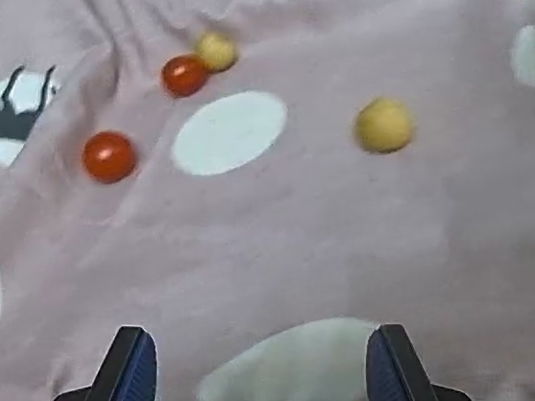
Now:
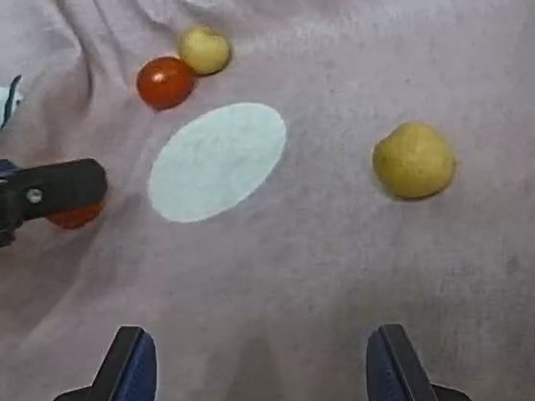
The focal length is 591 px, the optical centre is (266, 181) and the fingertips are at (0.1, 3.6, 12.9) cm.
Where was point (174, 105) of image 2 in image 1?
[192, 93]
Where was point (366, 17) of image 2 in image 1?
[345, 29]
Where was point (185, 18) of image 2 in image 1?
[200, 26]
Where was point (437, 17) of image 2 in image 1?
[400, 30]
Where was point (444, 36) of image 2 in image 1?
[405, 43]
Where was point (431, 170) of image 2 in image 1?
[398, 128]
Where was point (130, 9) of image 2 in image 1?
[153, 16]
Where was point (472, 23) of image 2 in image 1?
[425, 34]
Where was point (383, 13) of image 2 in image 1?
[358, 27]
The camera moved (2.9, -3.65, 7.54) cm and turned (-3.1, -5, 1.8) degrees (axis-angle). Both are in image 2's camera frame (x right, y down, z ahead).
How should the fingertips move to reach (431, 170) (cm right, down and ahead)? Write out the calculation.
Same point in image 1: (398, 128)
Lens distortion: small
Corrected for the turn = (398, 128) rotated by (3.1, 5, -1.8) degrees = (452, 89)
Shift in y = 89 − 170 = -81 px
Pixels from centre = 89 − 181 = -92 px
Depth = (focal length × move down − pixels from centre × move ahead) ÷ shift = (591 × (-3.65) − (-92) × 7.54) ÷ (-81) = (-2157.15 − (-693.68)) ÷ (-81) = -1463.47 ÷ (-81) = 18.1 cm
Right of the camera ≈ 5.2 cm
Down from the camera ≈ -0.4 cm
From the fingertips = (right, down, depth) − fingertips = (5.2, -0.4, 18.1) − (0.1, 3.6, 12.9) = (5.1, -4.0, 5.2) cm
Between the fingers? no
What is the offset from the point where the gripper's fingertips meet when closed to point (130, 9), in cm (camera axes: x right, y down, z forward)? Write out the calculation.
Same point in image 1: (153, 16)
Lens distortion: small
Corrected for the turn = (153, 16) rotated by (3.1, 5, -1.8) degrees = (199, -14)
Shift in x = 199 − 130 = 69 px
Pixels from centre = 199 − 266 = -67 px
Depth = (focal length × move right − pixels from centre × move ahead) ÷ shift = (591 × 2.9 − (-67) × 7.54) ÷ 69 = (1713.9 − (-505.18)) ÷ 69 = 2219.08 ÷ 69 = 32.2 cm
Right of the camera ≈ -7.8 cm
Down from the camera ≈ -9.9 cm
From the fingertips = (right, down, depth) − fingertips = (-7.8, -9.9, 32.2) − (0.1, 3.6, 12.9) = (-7.9, -13.5, 19.3) cm
Between the fingers? no
